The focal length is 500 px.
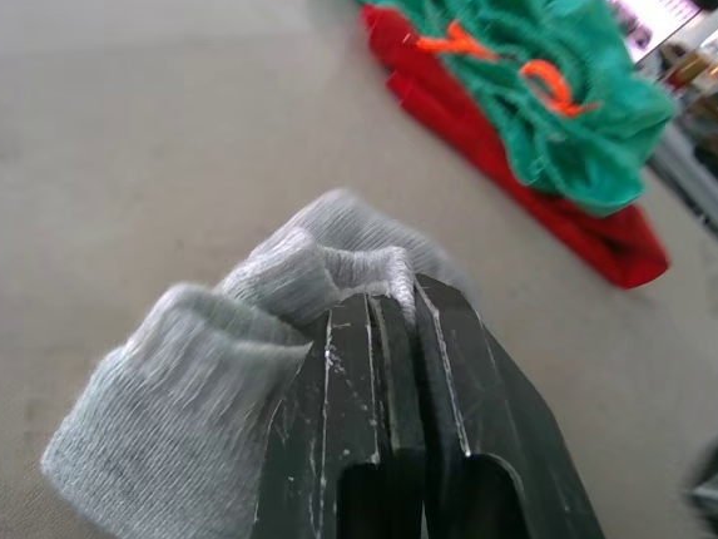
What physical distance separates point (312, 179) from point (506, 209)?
0.118m

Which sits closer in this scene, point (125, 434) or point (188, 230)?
point (125, 434)

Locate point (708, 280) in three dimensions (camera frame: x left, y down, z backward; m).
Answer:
(-0.260, 0.008, -0.370)

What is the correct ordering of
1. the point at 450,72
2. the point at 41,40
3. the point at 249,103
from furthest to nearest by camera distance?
1. the point at 450,72
2. the point at 249,103
3. the point at 41,40

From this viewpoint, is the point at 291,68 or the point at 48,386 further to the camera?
the point at 291,68

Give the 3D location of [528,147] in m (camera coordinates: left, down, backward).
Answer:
(-0.090, -0.065, -0.267)

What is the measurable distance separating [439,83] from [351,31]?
6.0 cm

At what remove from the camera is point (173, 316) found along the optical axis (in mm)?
80

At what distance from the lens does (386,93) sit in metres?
0.248

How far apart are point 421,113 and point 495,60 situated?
0.061 m

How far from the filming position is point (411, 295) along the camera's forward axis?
9.3cm

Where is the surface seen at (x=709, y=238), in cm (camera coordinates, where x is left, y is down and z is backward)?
(-37.4, -3.3, -53.2)

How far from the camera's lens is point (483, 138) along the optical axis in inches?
9.98

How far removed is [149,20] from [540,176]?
0.646 feet

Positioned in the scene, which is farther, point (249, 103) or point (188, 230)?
point (249, 103)

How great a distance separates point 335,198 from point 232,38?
11.1 centimetres

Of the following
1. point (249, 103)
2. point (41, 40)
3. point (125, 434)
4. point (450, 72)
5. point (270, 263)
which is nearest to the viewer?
point (125, 434)

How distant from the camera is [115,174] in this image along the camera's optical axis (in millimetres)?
125

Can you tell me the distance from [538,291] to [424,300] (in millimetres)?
145

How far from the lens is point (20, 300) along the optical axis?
0.093 m

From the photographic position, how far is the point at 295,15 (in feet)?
0.805

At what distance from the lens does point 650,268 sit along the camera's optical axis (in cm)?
28.0

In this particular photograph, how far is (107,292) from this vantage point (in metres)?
0.103
